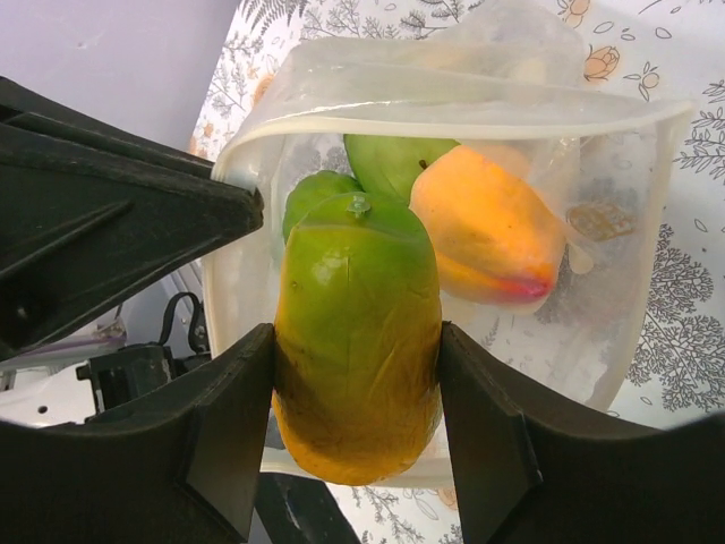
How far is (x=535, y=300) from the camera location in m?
0.199

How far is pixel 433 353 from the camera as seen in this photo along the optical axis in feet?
0.435

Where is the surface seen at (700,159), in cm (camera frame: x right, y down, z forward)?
(16.8, -5.8, 21.8)

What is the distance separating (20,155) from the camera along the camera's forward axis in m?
0.106

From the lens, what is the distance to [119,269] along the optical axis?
132 mm

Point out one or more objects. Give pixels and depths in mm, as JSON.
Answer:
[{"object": "open bag", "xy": [612, 261], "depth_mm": 245}, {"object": "green-orange mango", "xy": [357, 295], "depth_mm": 120}]

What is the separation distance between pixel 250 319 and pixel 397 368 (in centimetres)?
6.9

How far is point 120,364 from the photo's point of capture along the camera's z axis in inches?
15.89

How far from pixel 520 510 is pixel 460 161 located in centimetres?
15.5

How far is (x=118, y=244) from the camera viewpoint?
0.419 ft

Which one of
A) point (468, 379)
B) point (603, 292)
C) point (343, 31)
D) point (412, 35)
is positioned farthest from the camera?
point (343, 31)

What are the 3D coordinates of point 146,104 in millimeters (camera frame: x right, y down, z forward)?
(-271, -216, 553)

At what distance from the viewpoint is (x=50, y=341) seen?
0.128 meters

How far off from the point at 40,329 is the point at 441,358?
12.0 centimetres

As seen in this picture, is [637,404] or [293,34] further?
[293,34]

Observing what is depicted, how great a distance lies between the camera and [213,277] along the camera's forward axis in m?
0.152

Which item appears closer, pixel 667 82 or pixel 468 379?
pixel 468 379

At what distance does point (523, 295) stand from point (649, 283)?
0.089 m
